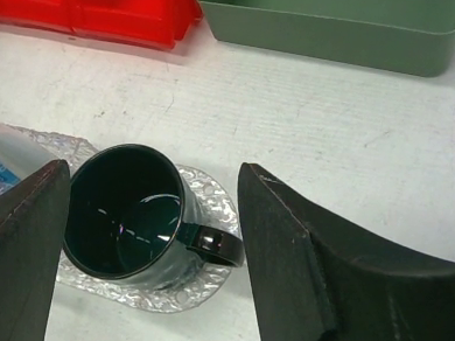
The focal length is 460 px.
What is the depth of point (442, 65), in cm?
33.9
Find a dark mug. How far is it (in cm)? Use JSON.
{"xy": [135, 231], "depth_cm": 36.7}
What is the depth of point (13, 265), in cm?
9.2
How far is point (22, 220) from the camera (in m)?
0.098
